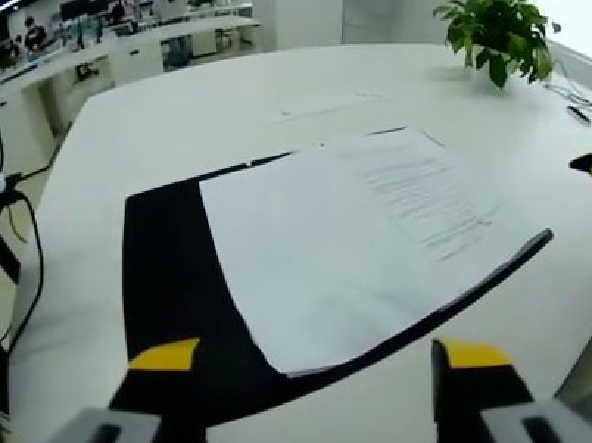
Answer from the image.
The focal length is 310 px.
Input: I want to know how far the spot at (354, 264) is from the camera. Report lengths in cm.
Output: ~29.5 cm
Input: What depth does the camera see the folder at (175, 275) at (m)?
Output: ~0.298 m
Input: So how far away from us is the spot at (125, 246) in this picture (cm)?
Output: ~32.8 cm
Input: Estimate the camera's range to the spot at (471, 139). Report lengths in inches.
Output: ~19.6 in
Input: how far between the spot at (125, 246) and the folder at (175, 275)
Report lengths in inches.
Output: ~3.5 in
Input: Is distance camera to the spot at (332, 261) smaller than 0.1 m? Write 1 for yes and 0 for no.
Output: 0
